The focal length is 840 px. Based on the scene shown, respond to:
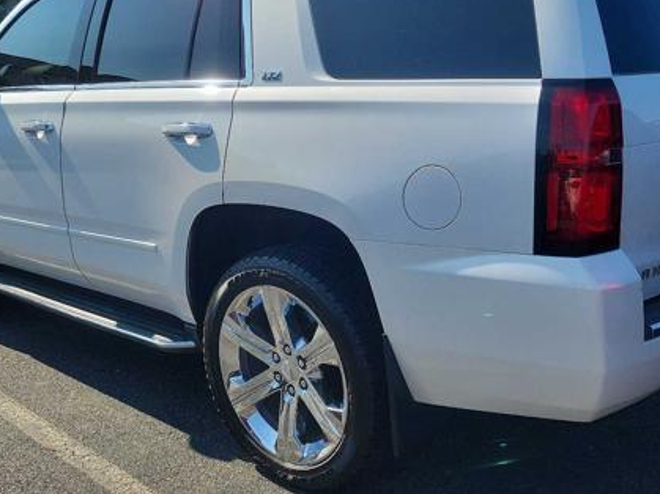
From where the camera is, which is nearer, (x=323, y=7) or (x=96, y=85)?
(x=323, y=7)

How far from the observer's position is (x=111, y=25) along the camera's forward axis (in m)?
3.79

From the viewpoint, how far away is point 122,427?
360 cm

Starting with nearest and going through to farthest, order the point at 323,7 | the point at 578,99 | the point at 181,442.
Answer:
the point at 578,99, the point at 323,7, the point at 181,442

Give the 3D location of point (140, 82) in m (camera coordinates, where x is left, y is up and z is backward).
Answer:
(0.79, 0.69, -3.51)

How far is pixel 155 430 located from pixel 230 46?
161 centimetres

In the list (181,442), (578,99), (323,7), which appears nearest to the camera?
(578,99)

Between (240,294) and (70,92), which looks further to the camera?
(70,92)

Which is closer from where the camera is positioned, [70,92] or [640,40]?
[640,40]

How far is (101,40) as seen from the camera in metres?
3.80

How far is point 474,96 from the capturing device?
2400 millimetres

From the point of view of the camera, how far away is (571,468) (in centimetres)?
315

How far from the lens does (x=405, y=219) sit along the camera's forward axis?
8.28 ft

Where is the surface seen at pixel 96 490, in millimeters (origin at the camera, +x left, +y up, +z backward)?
(834, -870, -3091)

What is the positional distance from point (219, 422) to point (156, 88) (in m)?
1.42

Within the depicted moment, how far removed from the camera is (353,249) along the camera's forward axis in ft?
9.22

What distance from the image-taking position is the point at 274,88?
9.62 feet

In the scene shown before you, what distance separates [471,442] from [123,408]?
5.04 ft

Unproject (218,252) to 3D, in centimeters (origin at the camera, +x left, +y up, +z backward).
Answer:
(45, -2, -339)

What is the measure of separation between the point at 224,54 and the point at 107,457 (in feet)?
5.32

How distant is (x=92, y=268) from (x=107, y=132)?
2.13 ft

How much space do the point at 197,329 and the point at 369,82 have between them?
4.30 ft

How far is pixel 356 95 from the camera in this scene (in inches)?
105
